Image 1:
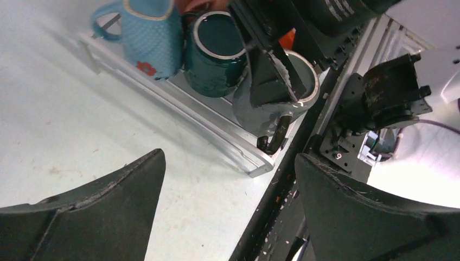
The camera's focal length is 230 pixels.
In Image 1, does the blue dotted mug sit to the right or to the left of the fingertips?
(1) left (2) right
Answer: (1)
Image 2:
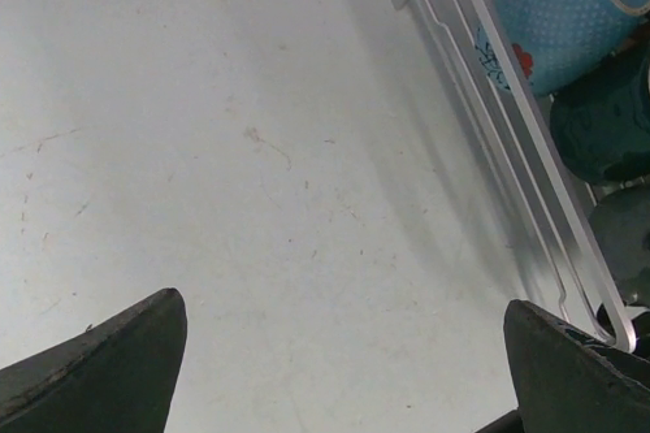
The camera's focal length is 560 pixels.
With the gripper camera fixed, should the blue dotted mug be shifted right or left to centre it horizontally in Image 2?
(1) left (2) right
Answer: (1)
